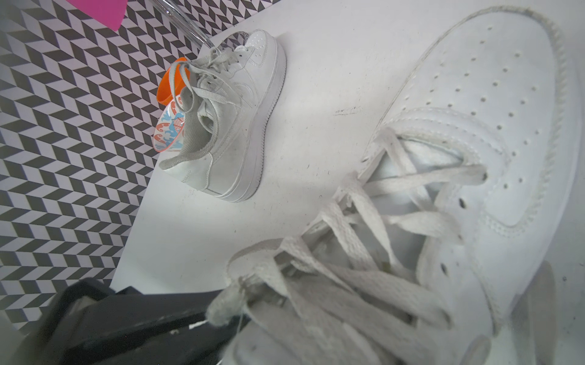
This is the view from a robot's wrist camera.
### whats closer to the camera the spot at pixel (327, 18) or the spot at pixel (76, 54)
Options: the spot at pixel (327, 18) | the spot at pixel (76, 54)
the spot at pixel (327, 18)

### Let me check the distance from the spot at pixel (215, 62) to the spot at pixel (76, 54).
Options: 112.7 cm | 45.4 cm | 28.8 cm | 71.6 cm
45.4 cm

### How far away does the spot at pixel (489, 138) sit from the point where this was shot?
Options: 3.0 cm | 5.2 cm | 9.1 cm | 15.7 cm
9.1 cm

